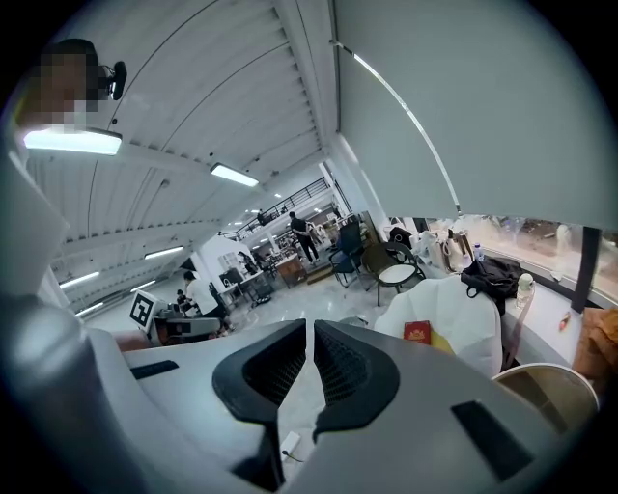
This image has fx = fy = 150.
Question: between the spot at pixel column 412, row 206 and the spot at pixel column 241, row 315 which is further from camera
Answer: the spot at pixel column 241, row 315

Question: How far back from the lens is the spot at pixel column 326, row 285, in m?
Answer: 2.91 m

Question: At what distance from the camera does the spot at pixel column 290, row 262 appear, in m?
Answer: 3.70 m

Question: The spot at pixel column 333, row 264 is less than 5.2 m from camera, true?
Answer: yes

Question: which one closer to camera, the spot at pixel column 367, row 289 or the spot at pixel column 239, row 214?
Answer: the spot at pixel column 367, row 289

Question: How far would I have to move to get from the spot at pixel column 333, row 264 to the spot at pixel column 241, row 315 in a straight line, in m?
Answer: 2.92 m

